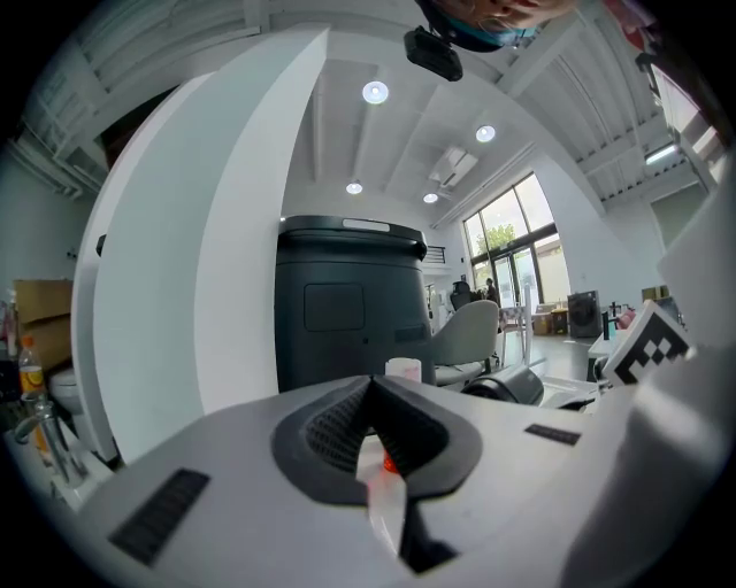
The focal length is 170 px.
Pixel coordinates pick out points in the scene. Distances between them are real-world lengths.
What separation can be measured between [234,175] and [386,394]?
10.14 inches

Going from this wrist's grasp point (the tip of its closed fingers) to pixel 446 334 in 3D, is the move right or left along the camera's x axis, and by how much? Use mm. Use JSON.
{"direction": "right", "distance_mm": 327}

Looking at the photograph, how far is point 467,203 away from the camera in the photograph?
4696mm

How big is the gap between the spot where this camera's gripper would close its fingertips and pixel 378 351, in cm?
35.1

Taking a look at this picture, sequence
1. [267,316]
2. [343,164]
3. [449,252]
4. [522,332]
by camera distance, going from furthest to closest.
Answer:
[449,252] > [343,164] > [522,332] > [267,316]

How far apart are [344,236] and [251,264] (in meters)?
0.259

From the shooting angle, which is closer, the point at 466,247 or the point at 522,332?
the point at 522,332

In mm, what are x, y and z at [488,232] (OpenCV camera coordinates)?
(3766, -1874, 4622)

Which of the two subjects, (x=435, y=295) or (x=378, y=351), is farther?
(x=435, y=295)

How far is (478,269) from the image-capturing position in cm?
511.5

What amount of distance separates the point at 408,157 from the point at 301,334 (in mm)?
5480

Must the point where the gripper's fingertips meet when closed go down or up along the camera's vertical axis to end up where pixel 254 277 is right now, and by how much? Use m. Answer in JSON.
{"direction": "up", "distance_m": 0.077}

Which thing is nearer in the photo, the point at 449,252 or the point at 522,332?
the point at 522,332

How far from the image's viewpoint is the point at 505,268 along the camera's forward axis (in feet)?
13.913

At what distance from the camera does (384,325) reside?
46.2 cm

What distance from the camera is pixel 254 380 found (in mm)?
212

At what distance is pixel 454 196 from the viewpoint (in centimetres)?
484.9

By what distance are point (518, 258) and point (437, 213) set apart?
10.356 feet

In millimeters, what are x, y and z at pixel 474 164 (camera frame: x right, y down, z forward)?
(3041, -3644, 3809)

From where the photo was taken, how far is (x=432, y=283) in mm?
6456

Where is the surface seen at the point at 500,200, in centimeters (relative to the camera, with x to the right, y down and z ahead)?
(390.1, -270.2, 398.6)

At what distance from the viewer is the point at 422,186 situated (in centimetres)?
508.0

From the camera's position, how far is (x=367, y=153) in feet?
13.288

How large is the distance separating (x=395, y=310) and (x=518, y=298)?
5.347 m

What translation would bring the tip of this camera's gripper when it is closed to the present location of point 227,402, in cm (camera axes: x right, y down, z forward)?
(-15.4, 6.2, 2.3)

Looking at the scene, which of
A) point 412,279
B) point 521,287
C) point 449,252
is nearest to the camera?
point 412,279

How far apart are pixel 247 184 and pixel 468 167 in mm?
5646
